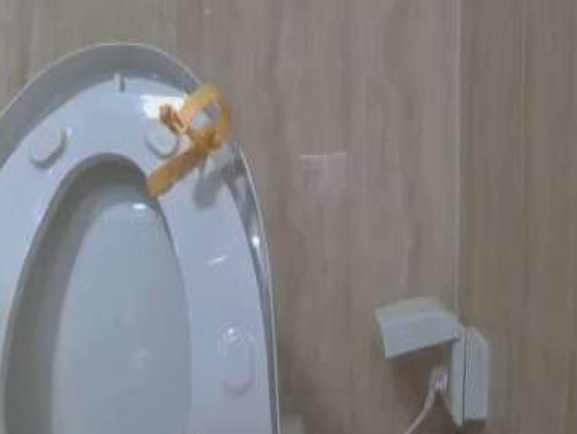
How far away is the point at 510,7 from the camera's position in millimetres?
689

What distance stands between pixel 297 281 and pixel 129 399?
14.78 inches

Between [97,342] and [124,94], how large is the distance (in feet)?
0.729

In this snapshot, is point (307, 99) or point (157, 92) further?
point (307, 99)

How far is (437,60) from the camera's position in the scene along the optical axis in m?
0.895

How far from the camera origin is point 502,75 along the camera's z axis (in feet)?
2.342

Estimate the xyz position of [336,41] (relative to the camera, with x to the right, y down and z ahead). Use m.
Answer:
(0.079, -0.218, 0.896)

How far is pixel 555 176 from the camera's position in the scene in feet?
1.834

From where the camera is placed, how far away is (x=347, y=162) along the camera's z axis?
90.4cm

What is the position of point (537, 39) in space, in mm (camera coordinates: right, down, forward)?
(288, -153, 609)

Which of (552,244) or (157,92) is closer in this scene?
(552,244)

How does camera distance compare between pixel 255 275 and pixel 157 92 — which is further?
pixel 157 92

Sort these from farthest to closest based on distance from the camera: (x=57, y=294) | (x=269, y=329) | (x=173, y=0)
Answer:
(x=173, y=0)
(x=57, y=294)
(x=269, y=329)

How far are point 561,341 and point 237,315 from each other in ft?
1.134

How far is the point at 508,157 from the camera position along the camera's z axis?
689mm

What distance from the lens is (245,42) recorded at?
89.8cm

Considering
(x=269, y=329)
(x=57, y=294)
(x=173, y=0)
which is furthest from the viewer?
(x=173, y=0)

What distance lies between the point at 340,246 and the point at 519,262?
33.0 cm

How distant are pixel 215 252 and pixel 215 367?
3.65 inches

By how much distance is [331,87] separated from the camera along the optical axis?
90.0cm

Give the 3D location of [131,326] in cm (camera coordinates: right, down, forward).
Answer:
(-18.5, 9.7, 61.1)

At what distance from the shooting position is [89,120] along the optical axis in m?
0.625

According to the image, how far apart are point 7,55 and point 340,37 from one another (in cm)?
55.1
